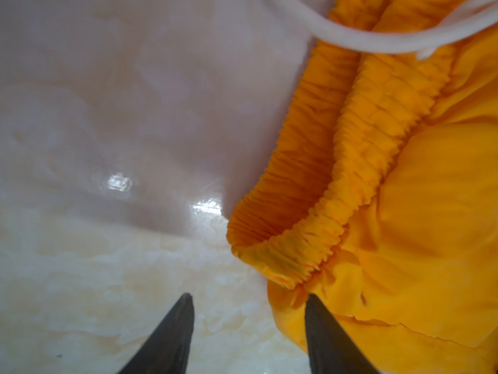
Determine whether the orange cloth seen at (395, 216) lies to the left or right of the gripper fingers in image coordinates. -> Right.
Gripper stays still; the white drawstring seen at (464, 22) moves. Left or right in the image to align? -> Left.
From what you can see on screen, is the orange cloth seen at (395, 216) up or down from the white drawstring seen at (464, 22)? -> Down.
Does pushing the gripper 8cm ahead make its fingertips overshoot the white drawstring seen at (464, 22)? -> Yes.
